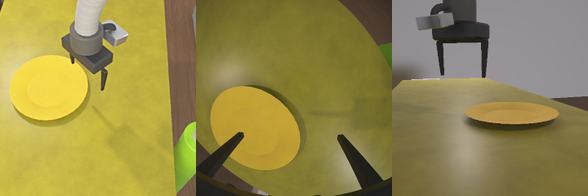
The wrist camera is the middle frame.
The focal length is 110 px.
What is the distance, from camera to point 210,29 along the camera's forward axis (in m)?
0.16

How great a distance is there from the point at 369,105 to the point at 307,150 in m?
0.17

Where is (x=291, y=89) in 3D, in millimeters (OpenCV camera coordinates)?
(-4, -15, 194)

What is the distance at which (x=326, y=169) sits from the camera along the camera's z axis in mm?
244

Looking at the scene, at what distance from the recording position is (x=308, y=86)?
19.2 centimetres

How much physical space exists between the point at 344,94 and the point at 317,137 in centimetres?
10.5

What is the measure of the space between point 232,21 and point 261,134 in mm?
251

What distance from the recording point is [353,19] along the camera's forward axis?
155mm

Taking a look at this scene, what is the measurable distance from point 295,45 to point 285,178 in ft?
1.12

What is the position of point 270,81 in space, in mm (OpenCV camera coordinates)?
(-42, -30, 191)

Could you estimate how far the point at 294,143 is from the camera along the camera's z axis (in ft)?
0.68

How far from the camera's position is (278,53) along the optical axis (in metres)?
0.18

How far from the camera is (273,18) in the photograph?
0.532ft

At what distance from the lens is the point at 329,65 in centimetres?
18.1

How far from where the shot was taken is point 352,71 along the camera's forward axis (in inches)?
7.17

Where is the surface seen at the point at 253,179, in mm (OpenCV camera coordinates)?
(-134, 268, 267)

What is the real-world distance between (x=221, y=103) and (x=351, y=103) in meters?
0.27
